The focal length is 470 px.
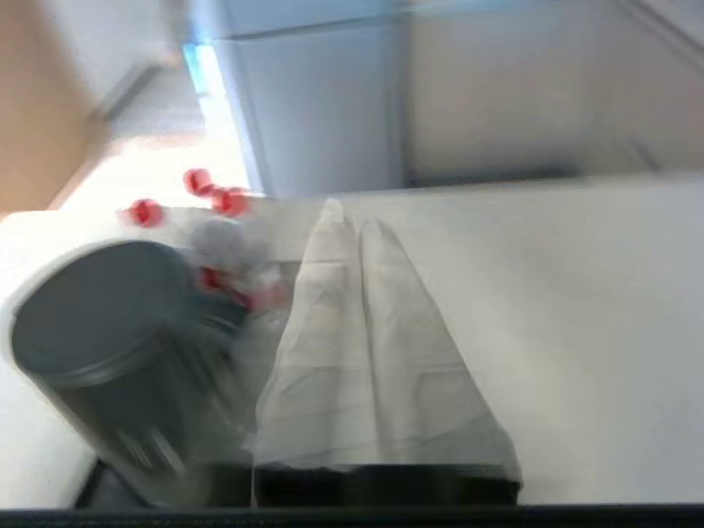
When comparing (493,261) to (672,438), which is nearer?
(672,438)

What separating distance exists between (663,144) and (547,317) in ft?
3.471

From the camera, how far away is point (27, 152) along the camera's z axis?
225.4 cm

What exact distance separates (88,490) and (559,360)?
52.1 centimetres

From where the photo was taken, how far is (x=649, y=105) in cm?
143.1

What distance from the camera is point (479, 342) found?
56.1cm

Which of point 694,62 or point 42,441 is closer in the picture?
point 42,441

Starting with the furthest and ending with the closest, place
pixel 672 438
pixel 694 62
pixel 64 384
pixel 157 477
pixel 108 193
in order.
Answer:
pixel 108 193 → pixel 694 62 → pixel 672 438 → pixel 157 477 → pixel 64 384

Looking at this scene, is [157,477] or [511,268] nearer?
[157,477]

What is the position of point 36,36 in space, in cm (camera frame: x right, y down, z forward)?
(-168.4, -121.6, 236.3)

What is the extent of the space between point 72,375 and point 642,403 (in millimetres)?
516

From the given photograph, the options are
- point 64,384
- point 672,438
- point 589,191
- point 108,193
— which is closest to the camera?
point 64,384

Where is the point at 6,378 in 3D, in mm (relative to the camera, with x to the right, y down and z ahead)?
(-450, 150, 573)

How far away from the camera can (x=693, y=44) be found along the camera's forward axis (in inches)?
46.66

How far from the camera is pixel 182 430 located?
359mm

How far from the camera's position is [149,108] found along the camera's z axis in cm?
332.3

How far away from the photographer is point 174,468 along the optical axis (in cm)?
37.6

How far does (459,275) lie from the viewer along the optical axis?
2.120ft

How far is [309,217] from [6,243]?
55.6 cm

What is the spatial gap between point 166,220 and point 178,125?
2901 mm

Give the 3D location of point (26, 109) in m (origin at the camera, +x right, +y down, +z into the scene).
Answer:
(-1.665, -0.789, 2.261)

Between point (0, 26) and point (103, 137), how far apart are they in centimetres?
87.5

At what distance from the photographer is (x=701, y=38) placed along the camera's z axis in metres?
1.162
